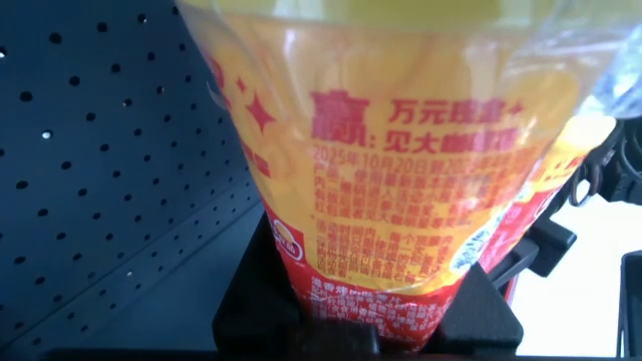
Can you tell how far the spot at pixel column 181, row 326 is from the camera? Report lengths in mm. About 399 mm
